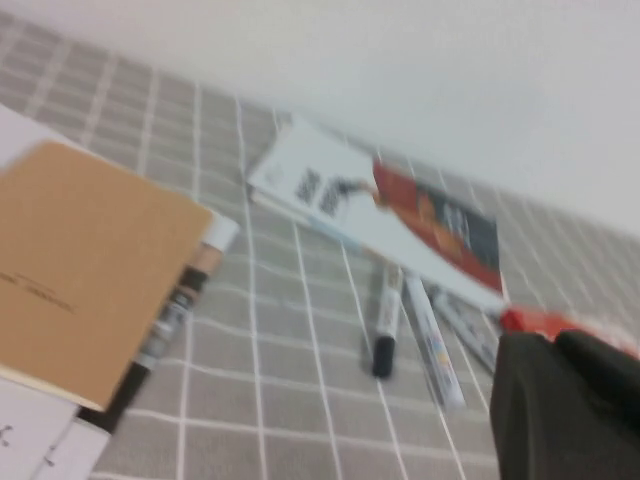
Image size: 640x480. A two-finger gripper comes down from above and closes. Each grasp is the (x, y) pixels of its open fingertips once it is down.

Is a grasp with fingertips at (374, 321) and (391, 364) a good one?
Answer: No

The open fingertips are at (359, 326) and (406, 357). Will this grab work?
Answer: Yes

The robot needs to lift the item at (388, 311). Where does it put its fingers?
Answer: [[365, 315], [403, 334]]

